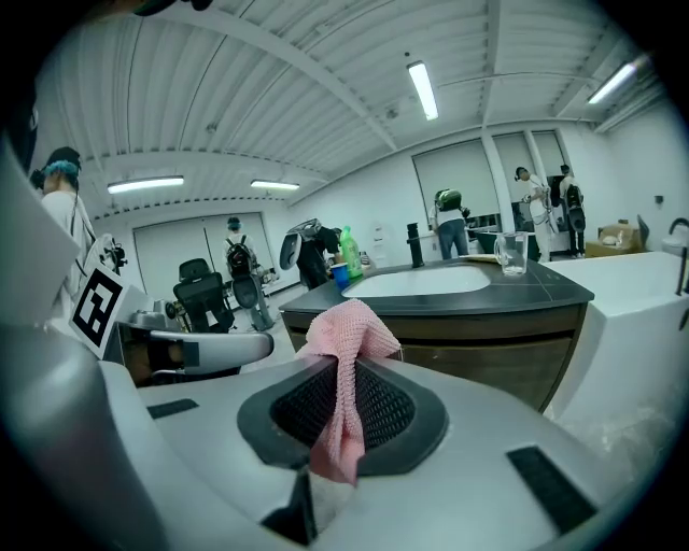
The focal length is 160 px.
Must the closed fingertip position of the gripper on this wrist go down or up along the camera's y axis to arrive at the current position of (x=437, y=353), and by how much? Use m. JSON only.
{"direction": "down", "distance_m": 0.111}

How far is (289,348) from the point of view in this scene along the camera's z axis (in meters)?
1.62

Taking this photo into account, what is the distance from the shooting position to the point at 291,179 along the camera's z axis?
346.4cm

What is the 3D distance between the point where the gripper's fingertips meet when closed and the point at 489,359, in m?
0.34

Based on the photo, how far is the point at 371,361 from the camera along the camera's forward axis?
0.295 ft

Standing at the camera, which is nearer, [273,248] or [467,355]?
[467,355]

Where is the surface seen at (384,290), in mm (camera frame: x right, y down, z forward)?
(120, 46, 495)

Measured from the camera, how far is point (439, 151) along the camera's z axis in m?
2.66

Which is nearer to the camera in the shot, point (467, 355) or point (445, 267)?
point (467, 355)

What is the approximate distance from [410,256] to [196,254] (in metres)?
5.09

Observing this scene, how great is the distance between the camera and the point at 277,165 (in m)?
2.73

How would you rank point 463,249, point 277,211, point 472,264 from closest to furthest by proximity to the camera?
point 472,264 → point 463,249 → point 277,211

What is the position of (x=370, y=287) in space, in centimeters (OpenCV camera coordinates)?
(8.4, 4.3, 54.6)

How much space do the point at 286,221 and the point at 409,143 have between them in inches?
162.90

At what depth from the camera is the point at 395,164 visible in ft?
10.41

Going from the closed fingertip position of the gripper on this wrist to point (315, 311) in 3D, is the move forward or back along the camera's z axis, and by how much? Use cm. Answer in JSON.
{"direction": "forward", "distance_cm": 32.9}

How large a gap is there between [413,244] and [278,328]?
7.247ft

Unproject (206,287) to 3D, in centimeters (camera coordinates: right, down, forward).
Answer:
(-142.8, 12.9, 136.2)

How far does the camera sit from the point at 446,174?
2772 millimetres

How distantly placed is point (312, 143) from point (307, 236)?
6.839 ft

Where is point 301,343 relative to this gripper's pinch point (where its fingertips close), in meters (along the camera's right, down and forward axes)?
(-0.140, 0.176, 0.404)

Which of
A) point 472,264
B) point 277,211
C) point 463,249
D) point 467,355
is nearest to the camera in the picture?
point 467,355

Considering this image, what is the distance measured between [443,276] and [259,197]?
202.78 inches

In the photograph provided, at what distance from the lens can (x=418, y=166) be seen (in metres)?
3.00

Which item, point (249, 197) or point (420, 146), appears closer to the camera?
point (420, 146)

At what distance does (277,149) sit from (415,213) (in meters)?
3.03

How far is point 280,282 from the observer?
487.5cm
